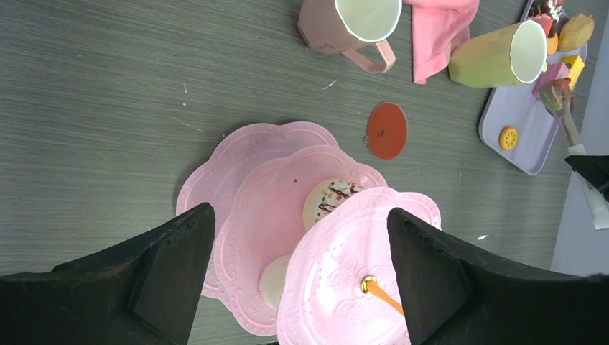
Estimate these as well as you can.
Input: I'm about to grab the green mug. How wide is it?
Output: 0.079 m
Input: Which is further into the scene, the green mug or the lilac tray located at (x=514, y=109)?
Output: The lilac tray
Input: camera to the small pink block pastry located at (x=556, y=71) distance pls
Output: 0.593 m
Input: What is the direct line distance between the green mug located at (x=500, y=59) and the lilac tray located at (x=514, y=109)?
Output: 0.226 m
